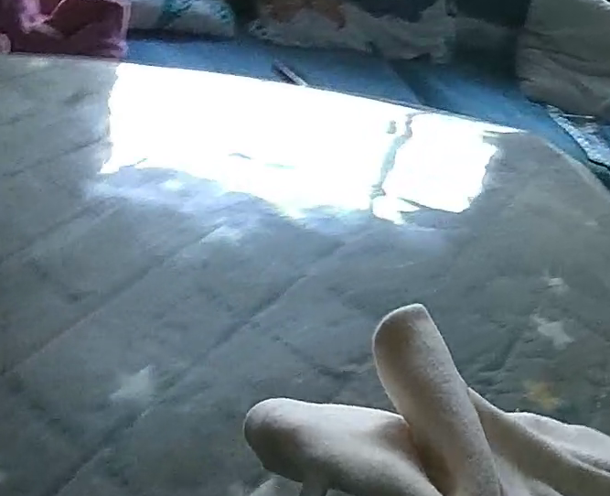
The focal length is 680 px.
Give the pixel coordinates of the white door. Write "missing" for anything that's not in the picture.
missing

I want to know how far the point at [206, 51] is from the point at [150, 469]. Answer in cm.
134 centimeters

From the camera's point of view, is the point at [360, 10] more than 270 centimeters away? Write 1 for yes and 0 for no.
0

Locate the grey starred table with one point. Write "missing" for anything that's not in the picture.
[272, 273]

